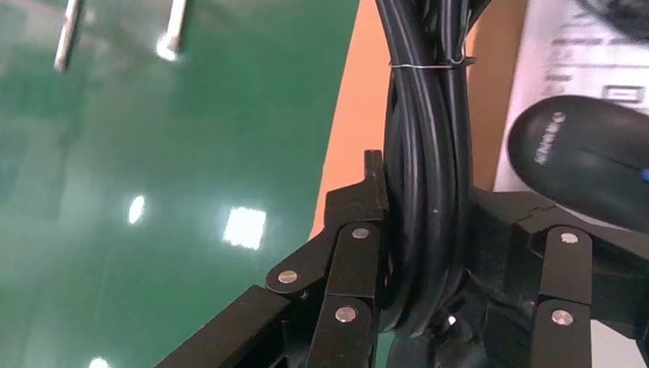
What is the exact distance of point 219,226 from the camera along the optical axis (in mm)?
1666

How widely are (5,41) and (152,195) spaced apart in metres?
1.636

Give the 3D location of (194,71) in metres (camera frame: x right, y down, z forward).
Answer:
(-0.470, -0.409, 1.863)

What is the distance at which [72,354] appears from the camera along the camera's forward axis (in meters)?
1.991

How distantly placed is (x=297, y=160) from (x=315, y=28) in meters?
0.417

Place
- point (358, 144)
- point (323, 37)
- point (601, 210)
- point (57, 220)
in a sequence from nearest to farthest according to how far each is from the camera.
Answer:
1. point (601, 210)
2. point (358, 144)
3. point (323, 37)
4. point (57, 220)

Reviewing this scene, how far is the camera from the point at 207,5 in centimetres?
188.2

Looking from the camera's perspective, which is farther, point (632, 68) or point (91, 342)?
point (91, 342)

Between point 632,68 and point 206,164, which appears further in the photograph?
point 206,164

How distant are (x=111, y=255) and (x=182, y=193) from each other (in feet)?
1.366

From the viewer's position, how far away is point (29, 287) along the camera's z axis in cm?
223.9

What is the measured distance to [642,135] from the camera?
24.5cm

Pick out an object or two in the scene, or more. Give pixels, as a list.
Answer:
- cord (428, 111)

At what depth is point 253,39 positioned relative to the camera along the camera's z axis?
171.2cm

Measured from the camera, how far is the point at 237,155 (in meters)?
1.669

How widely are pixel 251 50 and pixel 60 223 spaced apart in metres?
1.150

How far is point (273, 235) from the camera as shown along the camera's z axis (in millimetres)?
1540

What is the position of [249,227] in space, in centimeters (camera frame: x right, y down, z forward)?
(-22.7, 13.3, 159.3)
